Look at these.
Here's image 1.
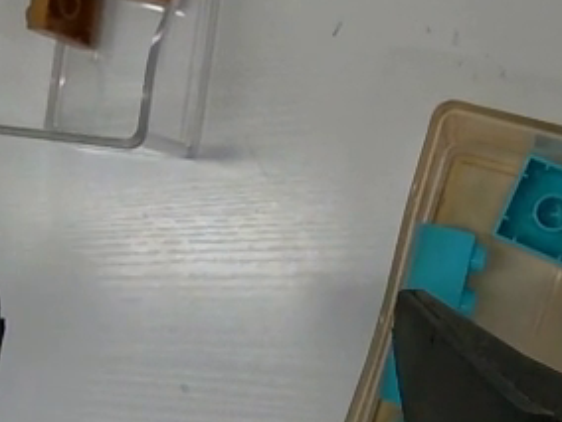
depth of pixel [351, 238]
312 millimetres
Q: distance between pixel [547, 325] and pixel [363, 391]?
73 millimetres
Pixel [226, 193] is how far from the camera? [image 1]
323 millimetres
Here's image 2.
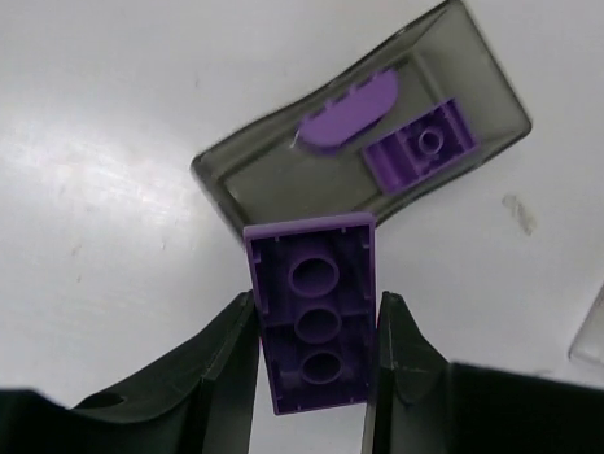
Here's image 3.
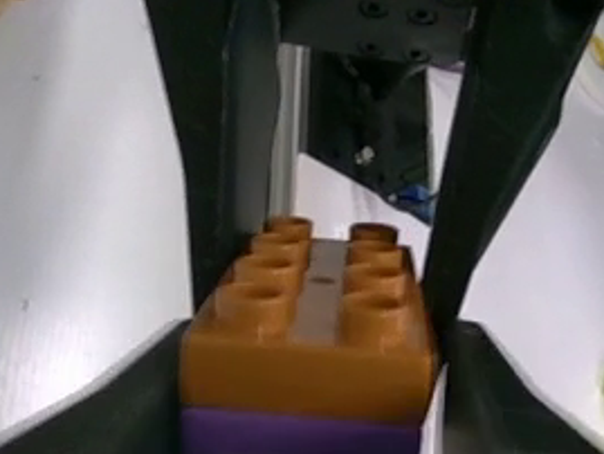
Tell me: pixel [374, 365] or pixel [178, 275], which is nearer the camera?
Pixel [374, 365]
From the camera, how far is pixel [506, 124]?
138 millimetres
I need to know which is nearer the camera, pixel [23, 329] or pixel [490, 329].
Pixel [23, 329]
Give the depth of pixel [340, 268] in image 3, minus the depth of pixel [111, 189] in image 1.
-184 millimetres
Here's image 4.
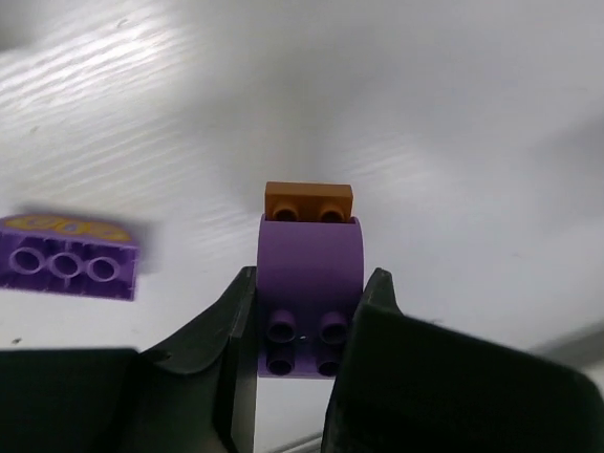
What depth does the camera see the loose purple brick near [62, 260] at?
187 millimetres
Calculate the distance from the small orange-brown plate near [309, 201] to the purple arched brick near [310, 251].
28 millimetres
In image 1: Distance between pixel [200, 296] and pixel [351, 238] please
67 millimetres
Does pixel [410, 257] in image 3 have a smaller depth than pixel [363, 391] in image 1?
Yes
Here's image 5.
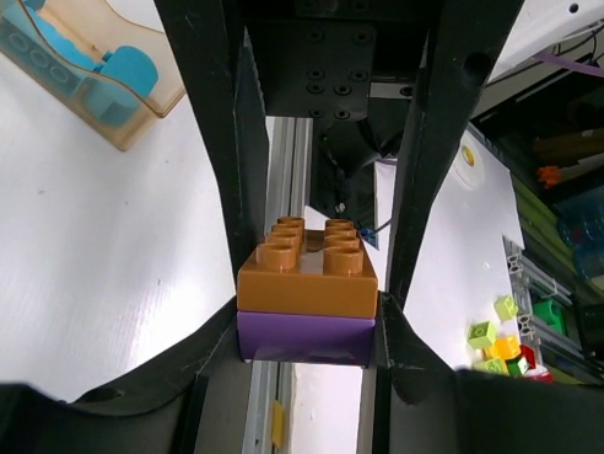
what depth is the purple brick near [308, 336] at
113 millimetres
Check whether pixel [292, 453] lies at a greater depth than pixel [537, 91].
No
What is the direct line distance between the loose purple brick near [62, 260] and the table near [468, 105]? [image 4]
213 millimetres
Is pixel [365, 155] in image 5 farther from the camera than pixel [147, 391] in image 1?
Yes
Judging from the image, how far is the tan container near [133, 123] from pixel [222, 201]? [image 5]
275 millimetres
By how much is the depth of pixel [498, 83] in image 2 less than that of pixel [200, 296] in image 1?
61 millimetres
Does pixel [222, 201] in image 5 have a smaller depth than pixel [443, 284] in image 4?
Yes
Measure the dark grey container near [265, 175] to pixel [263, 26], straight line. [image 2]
88 millimetres
